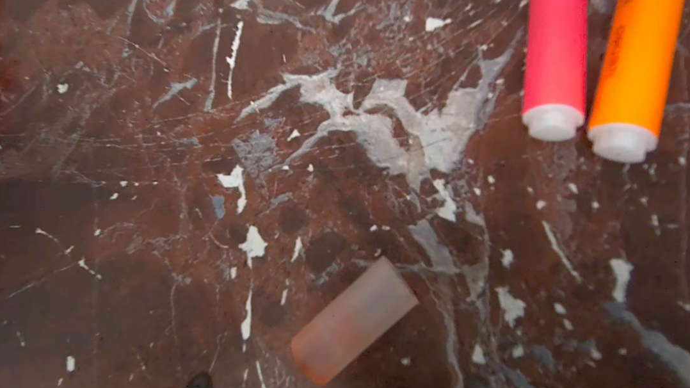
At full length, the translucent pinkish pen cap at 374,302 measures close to 38 mm.
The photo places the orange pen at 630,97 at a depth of 111 mm.
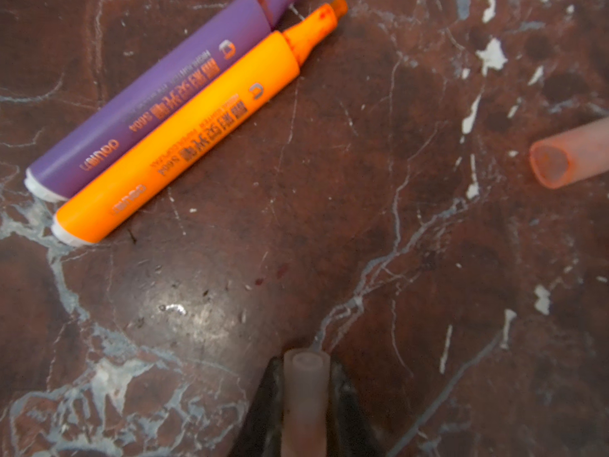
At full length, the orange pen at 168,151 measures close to 123 mm.
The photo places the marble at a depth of 100 mm.
